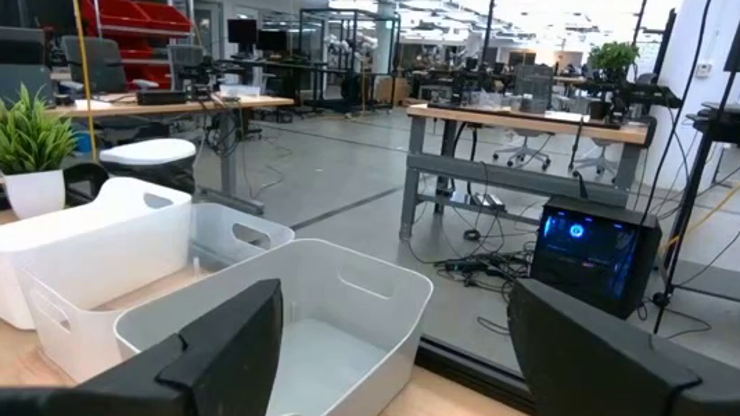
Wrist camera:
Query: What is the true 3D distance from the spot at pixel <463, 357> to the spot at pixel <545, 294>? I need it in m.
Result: 0.30 meters.
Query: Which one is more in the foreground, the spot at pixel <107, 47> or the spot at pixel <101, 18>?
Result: The spot at pixel <107, 47>.
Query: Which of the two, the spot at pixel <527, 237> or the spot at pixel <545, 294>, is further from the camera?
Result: The spot at pixel <527, 237>.
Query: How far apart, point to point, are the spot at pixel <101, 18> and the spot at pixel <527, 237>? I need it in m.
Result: 4.56 meters.
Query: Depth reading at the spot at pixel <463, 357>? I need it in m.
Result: 0.37 meters.
